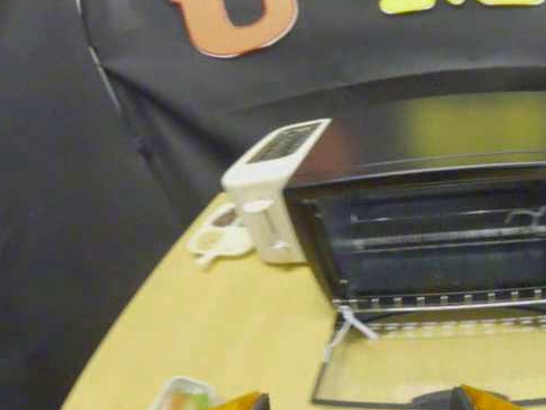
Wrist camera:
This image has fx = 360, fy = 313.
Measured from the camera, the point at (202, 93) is 0.808 m away.
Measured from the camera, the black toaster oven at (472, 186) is 0.243 m away.
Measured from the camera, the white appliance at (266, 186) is 0.446 m away.
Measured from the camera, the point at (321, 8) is 0.655 m away.
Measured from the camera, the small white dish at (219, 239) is 0.628 m away.
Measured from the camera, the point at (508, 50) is 0.558 m away.
